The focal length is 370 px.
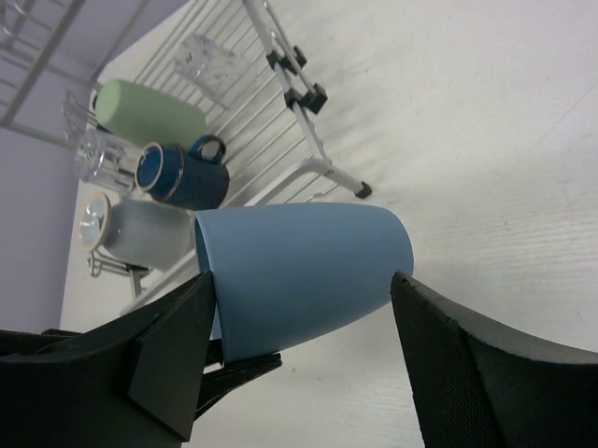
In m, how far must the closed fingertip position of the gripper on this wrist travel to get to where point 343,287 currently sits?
0.027

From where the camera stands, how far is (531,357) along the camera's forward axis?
60mm

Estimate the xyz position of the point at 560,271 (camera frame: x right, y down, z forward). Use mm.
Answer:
(179, 29, 256)

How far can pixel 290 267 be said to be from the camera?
0.511 feet

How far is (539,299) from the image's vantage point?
260 millimetres

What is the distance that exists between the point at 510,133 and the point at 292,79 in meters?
0.257

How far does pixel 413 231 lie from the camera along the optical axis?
1.062 ft

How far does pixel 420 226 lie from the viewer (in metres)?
0.321

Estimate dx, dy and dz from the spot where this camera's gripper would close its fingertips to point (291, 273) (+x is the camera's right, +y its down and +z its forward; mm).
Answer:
(-5, 1, 6)

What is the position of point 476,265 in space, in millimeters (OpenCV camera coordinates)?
(134, 28, 289)

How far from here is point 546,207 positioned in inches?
10.51

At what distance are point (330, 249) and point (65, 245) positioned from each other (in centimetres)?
81.1

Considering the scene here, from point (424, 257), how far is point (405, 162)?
8.9cm

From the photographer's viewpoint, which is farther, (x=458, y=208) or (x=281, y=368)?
(x=281, y=368)

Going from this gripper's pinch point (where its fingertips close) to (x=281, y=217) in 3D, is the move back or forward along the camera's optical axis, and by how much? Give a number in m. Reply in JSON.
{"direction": "forward", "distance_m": 0.020}

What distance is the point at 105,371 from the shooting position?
67 millimetres

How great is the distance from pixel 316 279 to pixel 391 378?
0.650 ft

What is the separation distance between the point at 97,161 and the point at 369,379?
1.262 feet

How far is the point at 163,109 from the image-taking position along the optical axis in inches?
16.27

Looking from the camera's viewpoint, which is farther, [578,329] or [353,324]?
[353,324]

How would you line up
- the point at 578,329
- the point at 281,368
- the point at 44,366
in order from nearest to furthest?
the point at 44,366 → the point at 578,329 → the point at 281,368

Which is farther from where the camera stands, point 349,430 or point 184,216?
point 184,216

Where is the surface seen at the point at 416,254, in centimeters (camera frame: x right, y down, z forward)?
(9.5, 2.1, 31.9)

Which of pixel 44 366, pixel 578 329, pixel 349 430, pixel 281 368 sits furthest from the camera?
pixel 281 368

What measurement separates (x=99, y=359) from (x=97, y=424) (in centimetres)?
1.2

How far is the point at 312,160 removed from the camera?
29.0 centimetres

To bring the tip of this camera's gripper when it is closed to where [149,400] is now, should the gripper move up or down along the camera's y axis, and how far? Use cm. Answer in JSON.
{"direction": "down", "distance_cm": 2.2}
